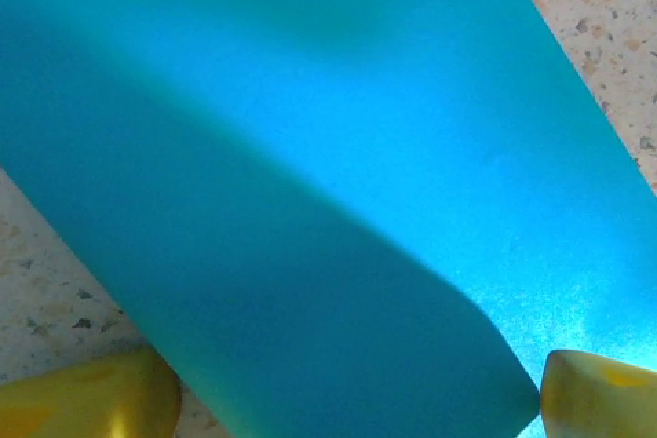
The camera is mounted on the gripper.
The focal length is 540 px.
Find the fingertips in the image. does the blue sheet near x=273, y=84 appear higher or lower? In the image, the blue sheet near x=273, y=84 appears higher than the fingertips.
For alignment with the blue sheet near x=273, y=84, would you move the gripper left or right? Left, that's it.
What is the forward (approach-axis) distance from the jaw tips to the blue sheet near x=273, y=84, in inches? Still 0.7 in.
